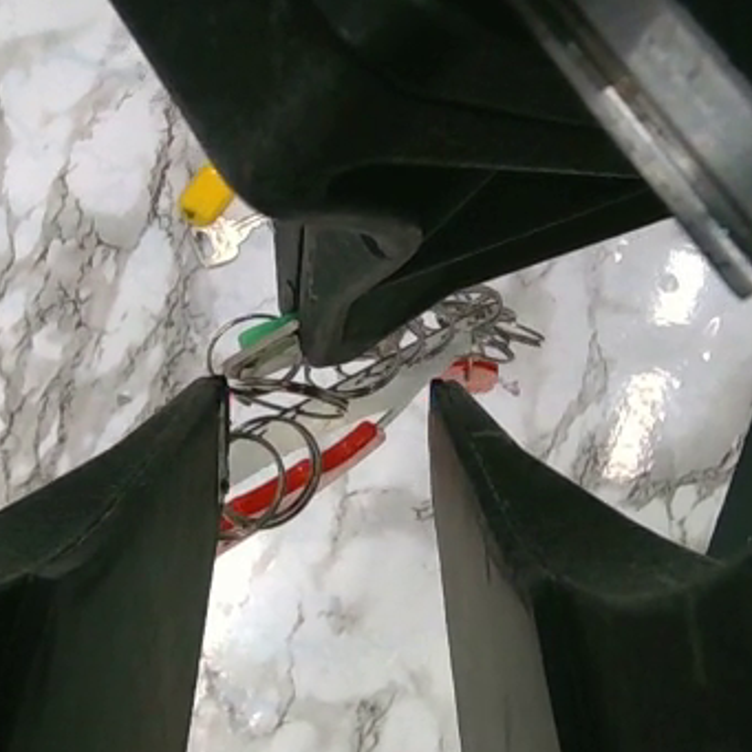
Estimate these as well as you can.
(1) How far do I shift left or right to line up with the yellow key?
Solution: left 69 millimeters
